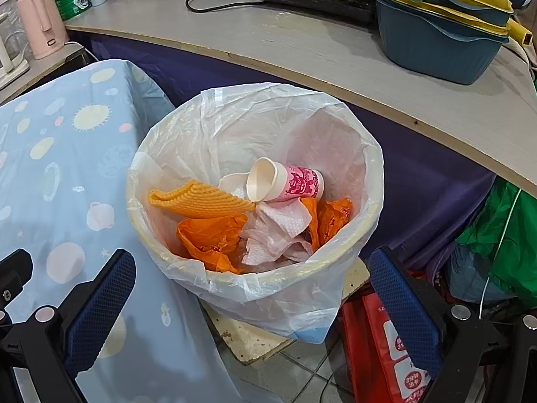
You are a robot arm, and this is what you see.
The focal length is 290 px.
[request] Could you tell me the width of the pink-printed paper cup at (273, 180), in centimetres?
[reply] 4.3 cm
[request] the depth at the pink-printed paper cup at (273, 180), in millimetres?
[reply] 333 mm
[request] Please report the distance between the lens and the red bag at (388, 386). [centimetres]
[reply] 49.2 cm
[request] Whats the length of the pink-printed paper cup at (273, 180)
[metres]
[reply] 0.099 m
